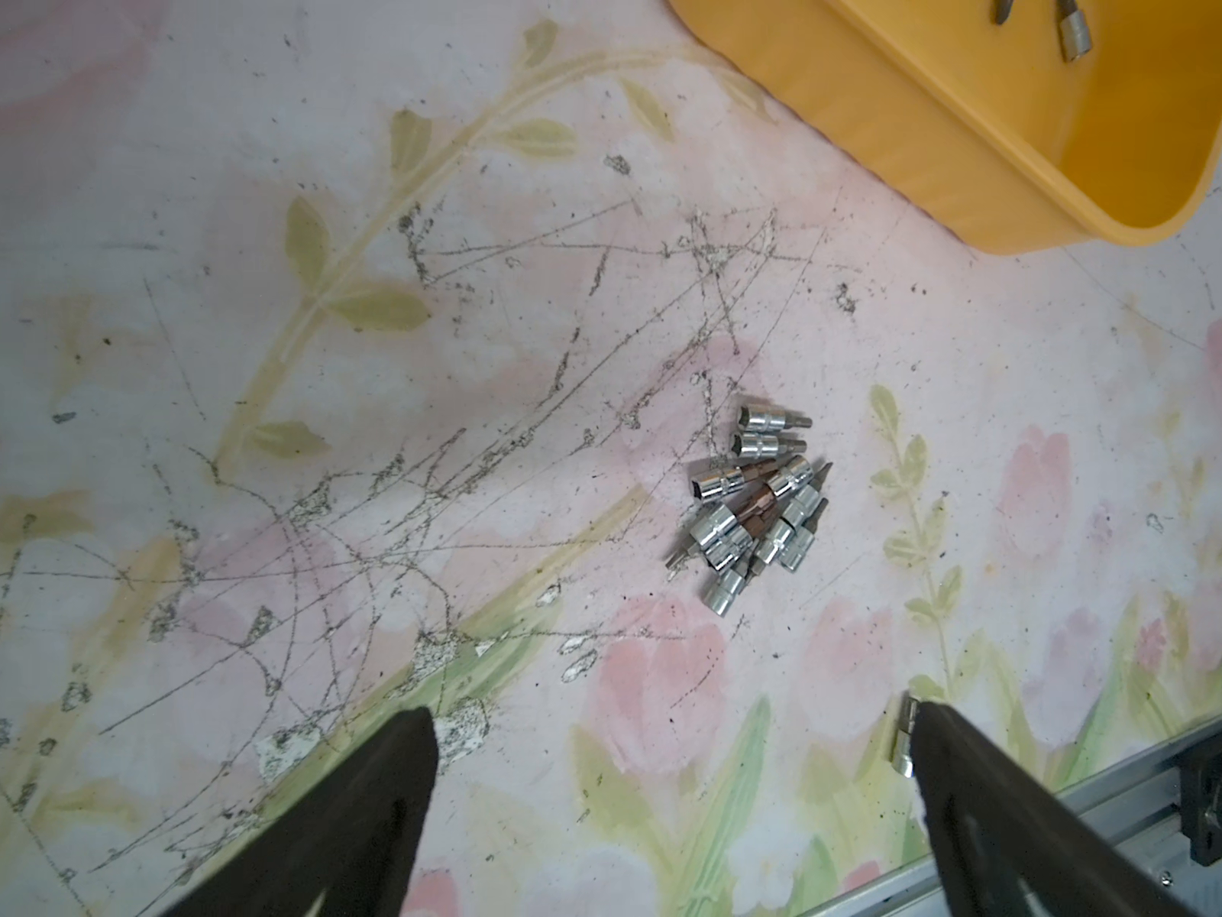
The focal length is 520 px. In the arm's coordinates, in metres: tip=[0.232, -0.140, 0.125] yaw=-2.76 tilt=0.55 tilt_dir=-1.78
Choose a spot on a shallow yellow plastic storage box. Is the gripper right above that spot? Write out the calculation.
Shallow yellow plastic storage box: at (1103, 141)
Spot straight below the gripper: (582, 582)
Error right in the picture: about 0.243 m
Error up in the picture: about 0.183 m
Picture right, in the arm's axes = (cos(yaw), sin(yaw)) = (cos(-2.76), sin(-2.76)) = (-0.928, -0.372)
Picture up, in the arm's axes = (-sin(yaw), cos(yaw)) = (0.372, -0.928)
Move = error right * picture right + error up * picture up = 0.243 * (-0.928, -0.372) + 0.183 * (0.372, -0.928) = (-0.157, -0.260) m
Goal = tip + move = (0.232, -0.140) + (-0.157, -0.260) = (0.075, -0.400) m
Distance to move = sqrt((-0.157)^2 + (-0.260)^2) = 0.304 m
Lined up (within 0.02 m)? 0.304 >= 0.02, so no
